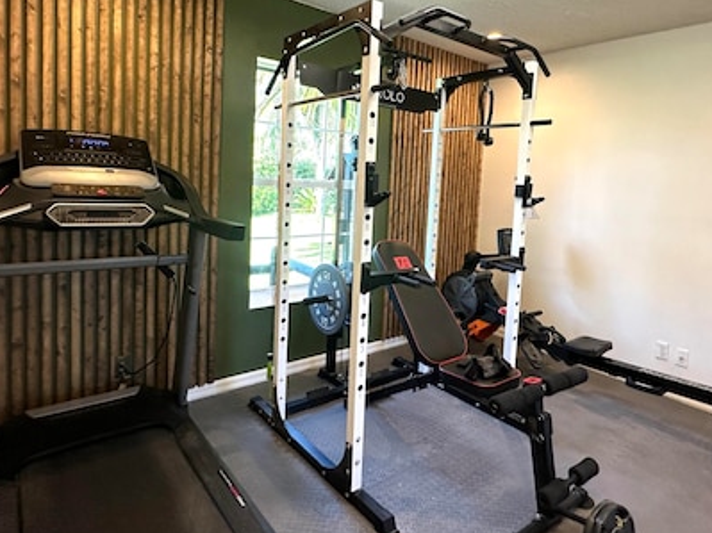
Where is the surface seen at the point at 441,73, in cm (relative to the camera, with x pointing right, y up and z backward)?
(83, 184, -413)

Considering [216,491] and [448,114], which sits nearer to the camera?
[216,491]

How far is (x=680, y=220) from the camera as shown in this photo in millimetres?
3142

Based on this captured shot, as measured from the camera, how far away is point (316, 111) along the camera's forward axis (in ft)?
11.6

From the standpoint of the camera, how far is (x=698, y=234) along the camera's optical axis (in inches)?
121

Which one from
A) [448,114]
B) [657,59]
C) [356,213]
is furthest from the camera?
[448,114]

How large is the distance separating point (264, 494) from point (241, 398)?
3.24 ft

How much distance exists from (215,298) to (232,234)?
41.9 inches

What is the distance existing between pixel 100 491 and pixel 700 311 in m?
3.70

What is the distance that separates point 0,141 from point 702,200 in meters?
4.23

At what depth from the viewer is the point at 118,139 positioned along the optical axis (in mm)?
2348

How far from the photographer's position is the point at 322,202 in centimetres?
369

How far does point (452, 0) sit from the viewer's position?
285cm

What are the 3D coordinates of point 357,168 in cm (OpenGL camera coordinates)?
(2, 45, -202)

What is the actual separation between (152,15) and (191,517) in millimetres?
2563

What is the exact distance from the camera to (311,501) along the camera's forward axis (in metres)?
2.30

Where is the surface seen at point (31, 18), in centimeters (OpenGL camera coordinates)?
(-159, 124, -233)

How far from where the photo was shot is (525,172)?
2.76 m

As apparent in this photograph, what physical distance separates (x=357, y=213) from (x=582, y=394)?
2443 mm

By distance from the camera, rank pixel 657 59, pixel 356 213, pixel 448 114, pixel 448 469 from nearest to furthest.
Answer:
pixel 356 213 < pixel 448 469 < pixel 657 59 < pixel 448 114

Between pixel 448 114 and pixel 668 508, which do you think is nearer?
pixel 668 508

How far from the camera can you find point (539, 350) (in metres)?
3.49

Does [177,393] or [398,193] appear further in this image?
[398,193]
